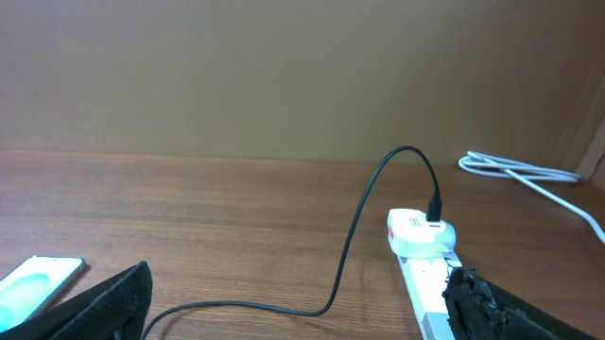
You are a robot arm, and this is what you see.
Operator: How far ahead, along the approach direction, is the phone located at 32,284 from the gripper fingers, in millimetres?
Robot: Approximately 164 mm.
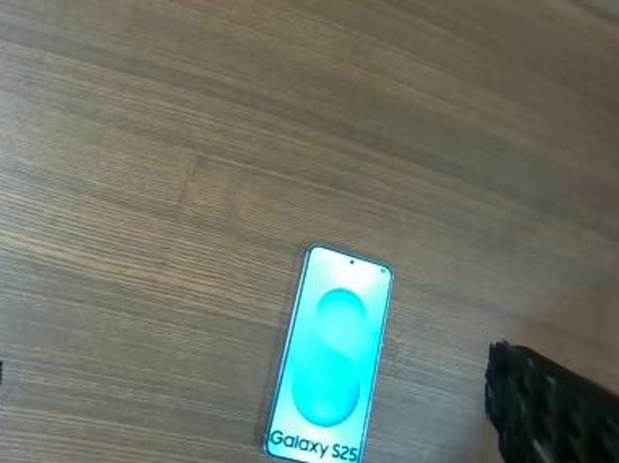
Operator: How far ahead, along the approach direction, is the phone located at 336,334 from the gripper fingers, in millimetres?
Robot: Approximately 220 mm.
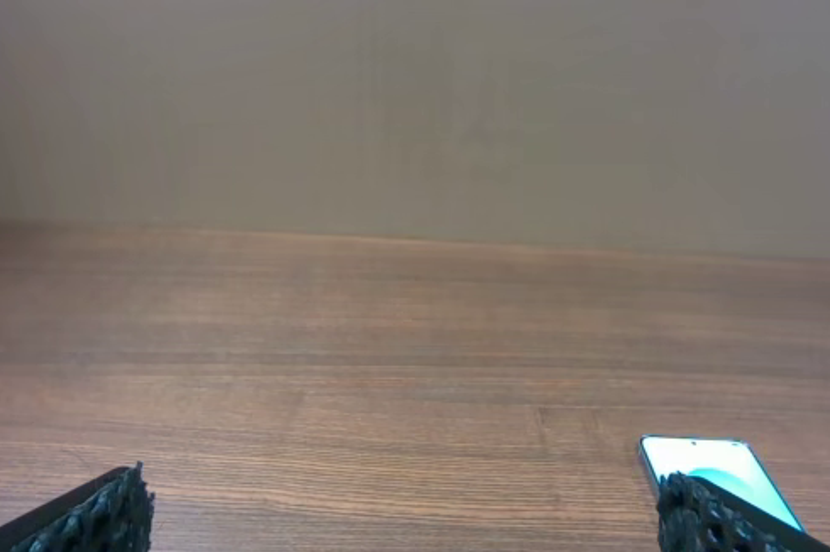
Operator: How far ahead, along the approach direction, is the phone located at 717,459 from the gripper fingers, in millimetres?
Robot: Approximately 191 mm.
